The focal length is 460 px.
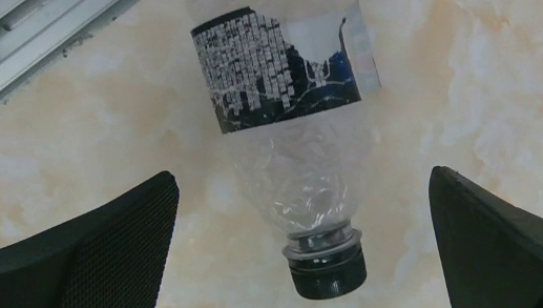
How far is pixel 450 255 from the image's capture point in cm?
12.8

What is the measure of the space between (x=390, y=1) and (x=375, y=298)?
0.467ft

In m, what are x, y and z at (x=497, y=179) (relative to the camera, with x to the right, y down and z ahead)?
(0.114, 0.013, 0.221)

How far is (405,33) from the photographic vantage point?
8.39 inches

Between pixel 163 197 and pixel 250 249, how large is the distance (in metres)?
0.085

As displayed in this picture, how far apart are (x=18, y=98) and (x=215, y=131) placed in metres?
0.084

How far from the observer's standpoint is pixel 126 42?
202mm

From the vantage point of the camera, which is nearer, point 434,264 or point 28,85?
point 28,85

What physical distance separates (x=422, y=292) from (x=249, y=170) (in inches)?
4.56

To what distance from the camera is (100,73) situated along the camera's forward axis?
0.202 m

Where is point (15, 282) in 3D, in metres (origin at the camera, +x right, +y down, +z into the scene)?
(-0.035, 0.018, 0.067)

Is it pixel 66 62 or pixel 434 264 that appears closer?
pixel 66 62

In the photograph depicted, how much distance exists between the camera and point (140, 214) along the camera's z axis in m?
0.117

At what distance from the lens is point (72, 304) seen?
0.274 ft

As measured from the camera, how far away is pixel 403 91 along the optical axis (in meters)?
0.214

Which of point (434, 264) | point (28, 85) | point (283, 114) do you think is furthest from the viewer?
point (434, 264)

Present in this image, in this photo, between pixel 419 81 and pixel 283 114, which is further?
pixel 419 81

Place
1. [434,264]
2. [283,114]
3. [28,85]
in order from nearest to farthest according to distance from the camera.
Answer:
[283,114] → [28,85] → [434,264]

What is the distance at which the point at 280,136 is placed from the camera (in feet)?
0.507

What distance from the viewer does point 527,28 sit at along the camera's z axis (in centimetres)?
21.9

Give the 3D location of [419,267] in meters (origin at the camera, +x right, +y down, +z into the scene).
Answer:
(0.072, 0.055, 0.220)

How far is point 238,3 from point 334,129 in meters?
0.054

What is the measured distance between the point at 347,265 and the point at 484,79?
0.120m
